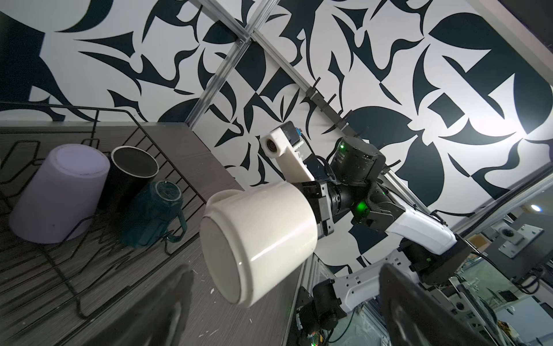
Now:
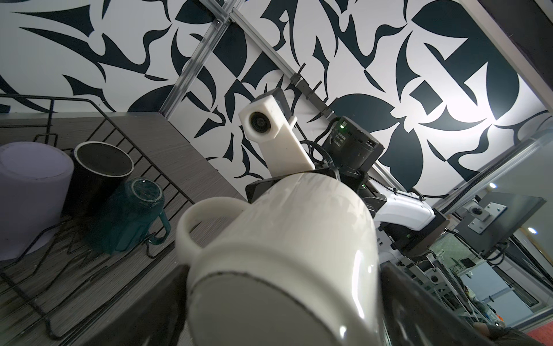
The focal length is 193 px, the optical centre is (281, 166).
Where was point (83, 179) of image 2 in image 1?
[116, 178]
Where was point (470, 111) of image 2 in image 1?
[496, 124]
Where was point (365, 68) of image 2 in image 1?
[381, 81]
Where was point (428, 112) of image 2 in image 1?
[448, 125]
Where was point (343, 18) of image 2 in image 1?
[358, 34]
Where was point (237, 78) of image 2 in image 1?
[255, 92]
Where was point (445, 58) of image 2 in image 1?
[466, 70]
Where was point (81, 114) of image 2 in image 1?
[119, 123]
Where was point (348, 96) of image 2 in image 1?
[363, 108]
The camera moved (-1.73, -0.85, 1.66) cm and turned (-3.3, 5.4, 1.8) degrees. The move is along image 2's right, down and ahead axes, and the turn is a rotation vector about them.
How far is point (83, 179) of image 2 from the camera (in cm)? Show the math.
Same point in image 1: (116, 178)
Lens distortion: small
Without the rotation = (116, 178) rotated by (3.3, -5.4, -1.8) degrees = (83, 173)
Shift in y = 173 - 179 = -6 px, too small to triangulate
Depth ≈ 29.7 cm
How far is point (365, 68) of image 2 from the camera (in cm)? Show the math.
Same point in image 1: (381, 81)
Lens distortion: small, but non-square pixels can throw off triangulation
Depth ≈ 70.1 cm
